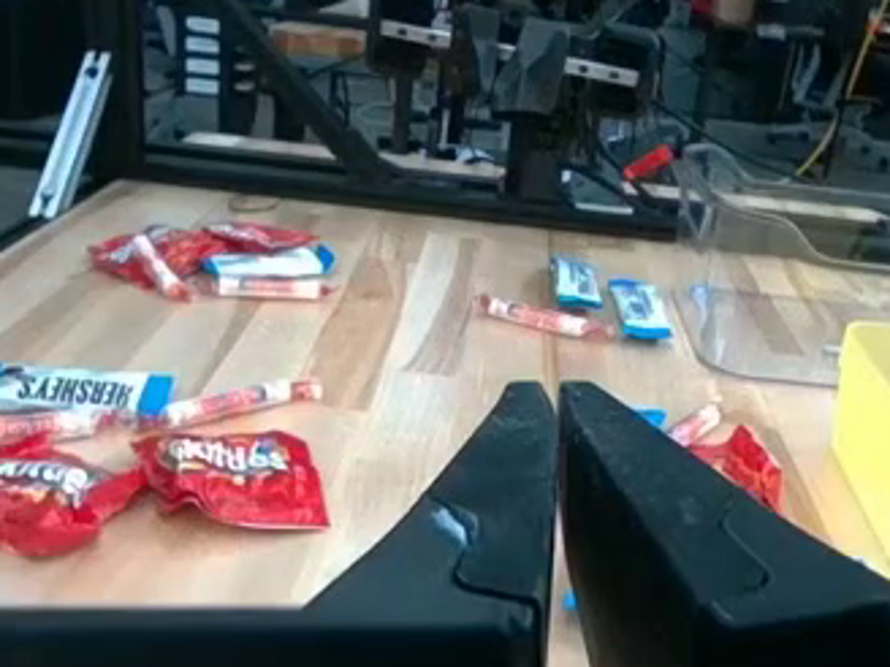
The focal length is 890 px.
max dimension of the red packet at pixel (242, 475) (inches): 2.8
